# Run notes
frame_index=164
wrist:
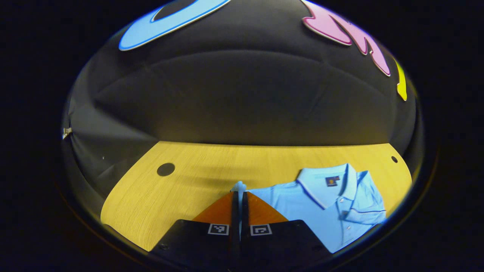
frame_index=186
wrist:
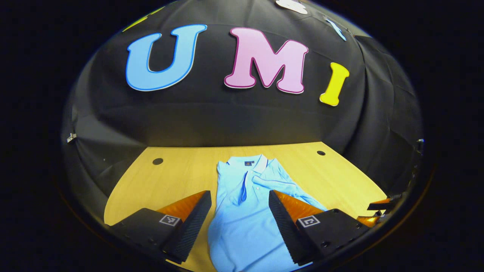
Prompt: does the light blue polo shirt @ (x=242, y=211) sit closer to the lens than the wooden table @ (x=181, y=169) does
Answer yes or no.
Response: Yes

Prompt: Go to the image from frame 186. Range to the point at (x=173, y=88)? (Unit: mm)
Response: Around 342 mm

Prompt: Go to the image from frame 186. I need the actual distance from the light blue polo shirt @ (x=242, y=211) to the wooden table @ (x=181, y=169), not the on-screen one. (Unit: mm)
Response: Around 272 mm

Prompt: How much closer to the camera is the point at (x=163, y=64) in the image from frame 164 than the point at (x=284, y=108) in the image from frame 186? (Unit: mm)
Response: 359 mm

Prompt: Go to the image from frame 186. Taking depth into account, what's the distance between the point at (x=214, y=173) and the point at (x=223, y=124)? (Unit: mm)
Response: Around 224 mm

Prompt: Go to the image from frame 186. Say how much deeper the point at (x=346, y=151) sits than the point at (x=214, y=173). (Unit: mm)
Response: Around 334 mm

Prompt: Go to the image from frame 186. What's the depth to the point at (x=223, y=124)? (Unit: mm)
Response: Around 500 mm

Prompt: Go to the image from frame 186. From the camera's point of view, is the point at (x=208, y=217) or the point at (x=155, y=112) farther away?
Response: The point at (x=155, y=112)

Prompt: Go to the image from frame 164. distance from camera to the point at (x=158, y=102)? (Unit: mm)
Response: Around 210 mm

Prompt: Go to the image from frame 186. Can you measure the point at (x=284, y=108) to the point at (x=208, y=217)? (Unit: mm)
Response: Around 528 mm

